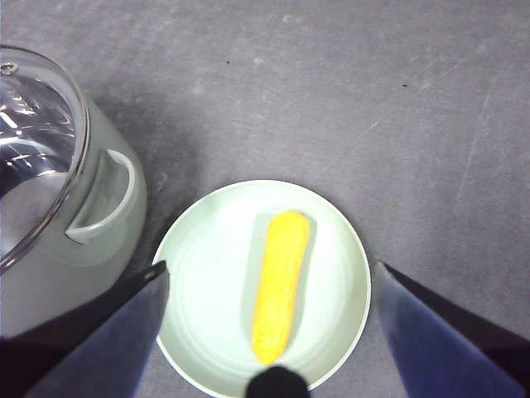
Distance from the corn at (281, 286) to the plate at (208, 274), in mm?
83 millimeters
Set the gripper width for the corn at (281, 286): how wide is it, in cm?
3.1 centimeters
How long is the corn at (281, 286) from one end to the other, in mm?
133 millimeters
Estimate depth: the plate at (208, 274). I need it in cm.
36.3 centimeters
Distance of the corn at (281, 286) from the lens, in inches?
12.5 inches
